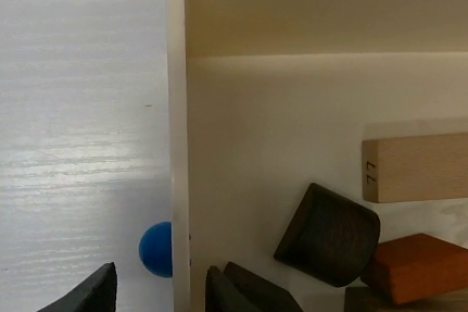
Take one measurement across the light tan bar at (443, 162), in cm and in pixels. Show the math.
True size ~ 2.4 cm
Edge pixels: (441, 134), (446, 198)
Size in pixels = sqrt((446 - 441)**2 + (198 - 134)**2) = 64 px
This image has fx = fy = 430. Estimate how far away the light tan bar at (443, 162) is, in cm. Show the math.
Depth = focal length * true size / size in pixels = 430 * 2.4 / 64 = 16.1 cm
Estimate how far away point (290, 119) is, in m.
0.171
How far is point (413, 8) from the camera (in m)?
0.117
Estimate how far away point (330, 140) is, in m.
0.173
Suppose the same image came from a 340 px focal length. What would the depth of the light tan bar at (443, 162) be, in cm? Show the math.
Depth = focal length * true size / size in pixels = 340 * 2.4 / 64 = 12.8 cm
